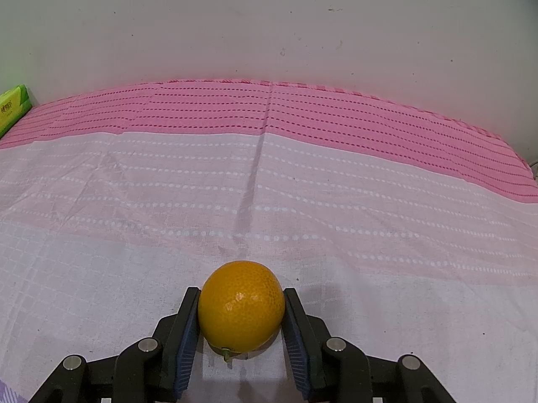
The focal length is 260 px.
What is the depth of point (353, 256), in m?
0.142
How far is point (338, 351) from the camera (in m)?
0.071
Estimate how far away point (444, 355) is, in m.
0.098
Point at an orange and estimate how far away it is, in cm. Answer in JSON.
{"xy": [241, 306], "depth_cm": 9.3}
